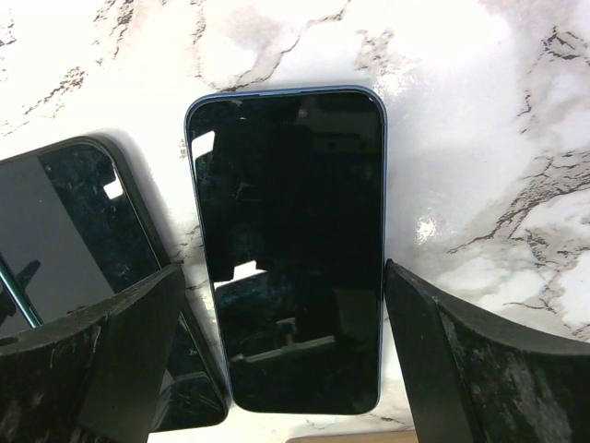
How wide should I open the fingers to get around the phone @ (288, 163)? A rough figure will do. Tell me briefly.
Best guess: 7 centimetres.
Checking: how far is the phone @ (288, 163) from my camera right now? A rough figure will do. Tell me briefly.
Close to 13 centimetres.
